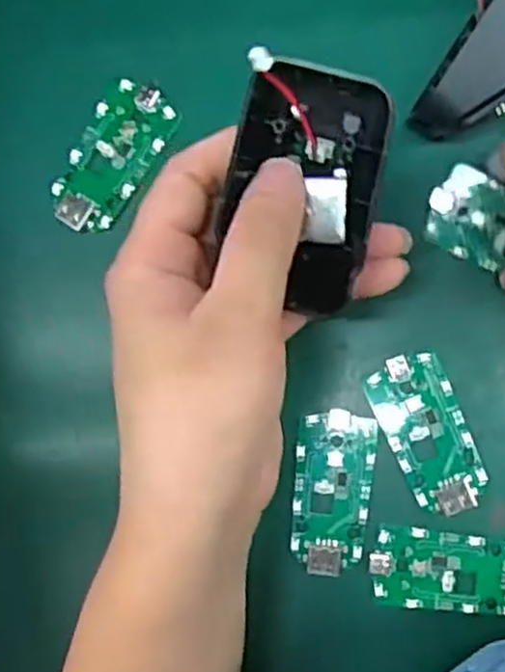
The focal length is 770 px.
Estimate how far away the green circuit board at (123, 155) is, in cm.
31.3
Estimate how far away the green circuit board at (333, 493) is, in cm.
30.3
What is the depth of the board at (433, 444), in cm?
29.9
